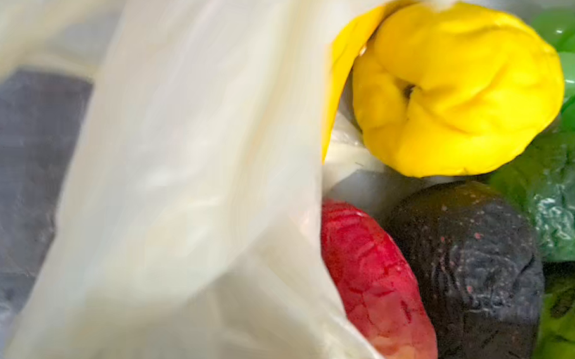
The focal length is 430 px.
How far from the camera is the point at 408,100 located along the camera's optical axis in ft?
0.525

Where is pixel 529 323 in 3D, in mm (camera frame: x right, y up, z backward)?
(77, -44, -162)

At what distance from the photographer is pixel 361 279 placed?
0.141m

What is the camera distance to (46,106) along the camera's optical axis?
146 millimetres

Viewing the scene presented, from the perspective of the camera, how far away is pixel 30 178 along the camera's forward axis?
0.143m

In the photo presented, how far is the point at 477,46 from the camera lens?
0.146m

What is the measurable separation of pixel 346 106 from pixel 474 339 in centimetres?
8.8

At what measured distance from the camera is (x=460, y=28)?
0.481ft

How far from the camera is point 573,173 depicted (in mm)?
175

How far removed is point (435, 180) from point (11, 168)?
0.539 feet

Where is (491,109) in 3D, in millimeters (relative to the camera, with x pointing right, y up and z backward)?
(64, 22, -153)

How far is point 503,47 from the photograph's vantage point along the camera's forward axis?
148 millimetres

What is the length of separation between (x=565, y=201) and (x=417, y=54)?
0.248 feet

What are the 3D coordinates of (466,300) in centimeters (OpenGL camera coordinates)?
(5.6, -3.7, -15.5)

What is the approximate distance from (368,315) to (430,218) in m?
0.044

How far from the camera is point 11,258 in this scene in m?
0.140
